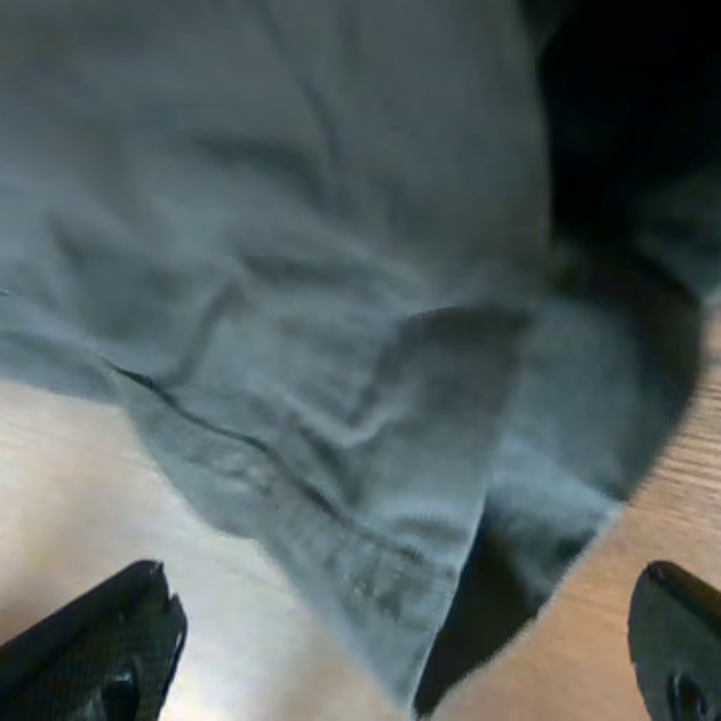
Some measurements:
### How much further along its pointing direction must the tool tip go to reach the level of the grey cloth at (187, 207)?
~0.079 m

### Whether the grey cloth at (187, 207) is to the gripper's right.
no

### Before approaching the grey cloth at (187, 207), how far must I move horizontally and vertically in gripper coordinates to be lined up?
left: 0.050 m / up: 0.041 m

